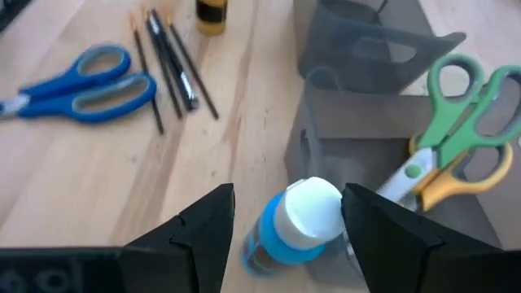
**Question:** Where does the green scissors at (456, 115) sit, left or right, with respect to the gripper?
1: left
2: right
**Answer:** 2: right

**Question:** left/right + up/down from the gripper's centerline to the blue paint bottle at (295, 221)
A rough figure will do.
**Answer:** Right by 2 mm, down by 6 mm

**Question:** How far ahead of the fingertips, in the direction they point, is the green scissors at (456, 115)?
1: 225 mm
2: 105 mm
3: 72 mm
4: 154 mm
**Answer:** 2: 105 mm

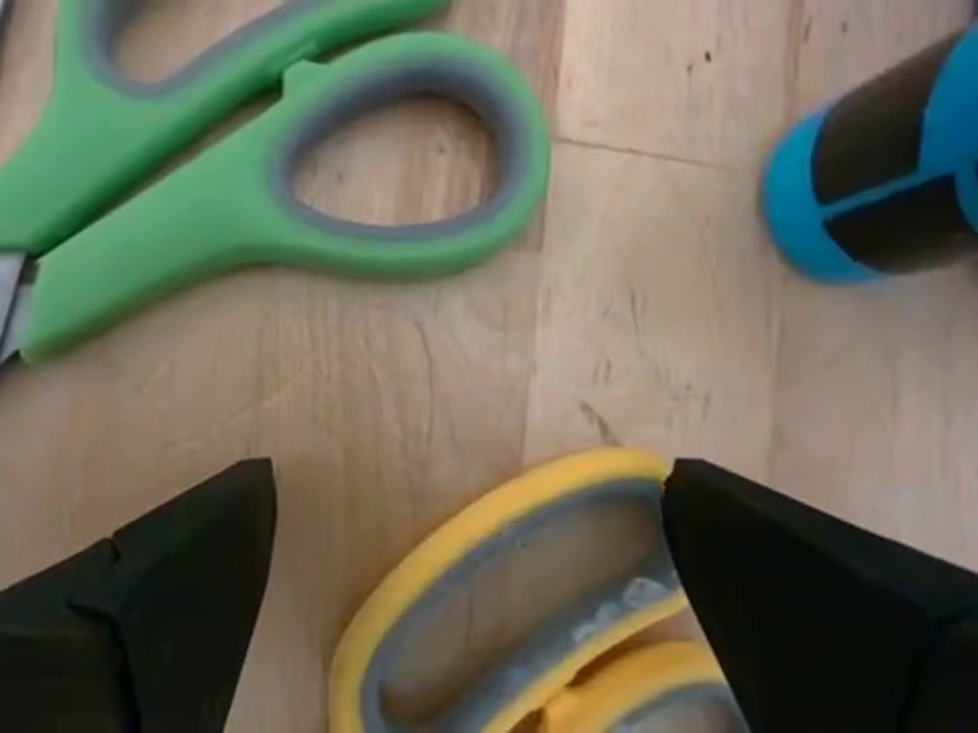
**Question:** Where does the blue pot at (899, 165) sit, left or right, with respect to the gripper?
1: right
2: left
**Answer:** 1: right

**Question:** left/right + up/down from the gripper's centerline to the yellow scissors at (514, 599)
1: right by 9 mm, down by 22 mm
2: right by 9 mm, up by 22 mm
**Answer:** 1: right by 9 mm, down by 22 mm

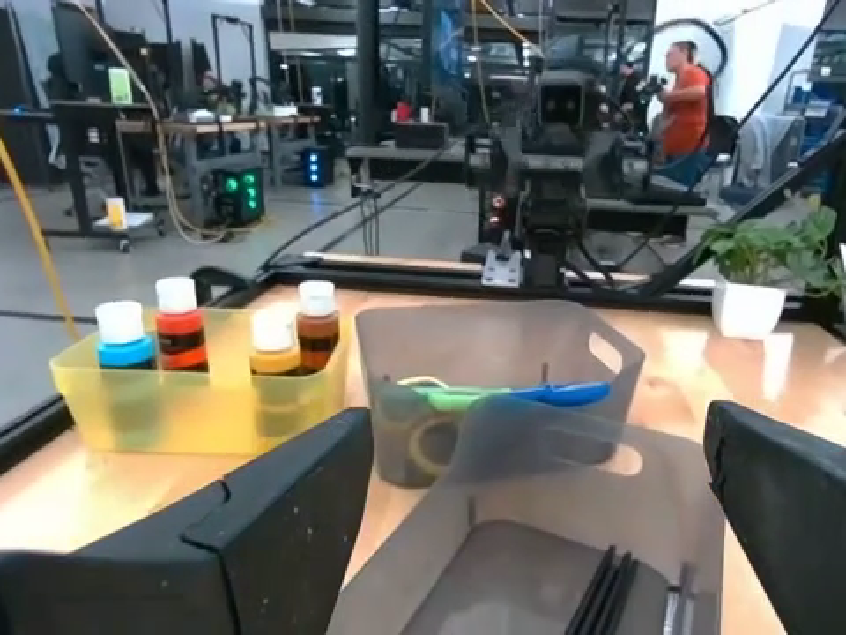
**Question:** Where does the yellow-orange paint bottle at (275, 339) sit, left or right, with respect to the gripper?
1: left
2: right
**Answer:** 1: left

